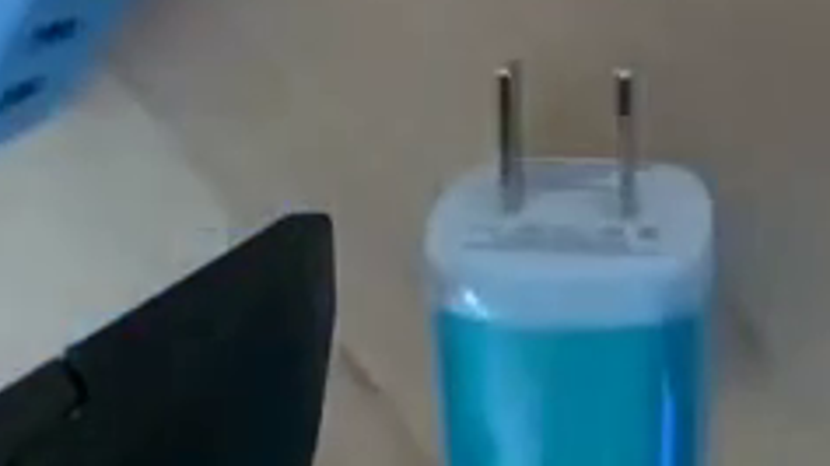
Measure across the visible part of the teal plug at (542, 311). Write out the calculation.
Physical size ≈ 2.8 cm
Opposite edges: (432, 305), (708, 320)
Apparent size = sqrt((708 - 432)^2 + (320 - 305)^2) = 276 px
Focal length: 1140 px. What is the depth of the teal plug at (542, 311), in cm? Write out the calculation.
Depth = focal length * physical size / apparent size = 1140 * 2.8 / 276 = 11.6 cm
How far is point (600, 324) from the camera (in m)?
0.111
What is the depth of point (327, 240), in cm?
10.4
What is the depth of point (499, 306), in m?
0.112
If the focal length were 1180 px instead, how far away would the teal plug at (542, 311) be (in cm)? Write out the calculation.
Depth = focal length * physical size / apparent size = 1180 * 2.8 / 276 = 12.0 cm
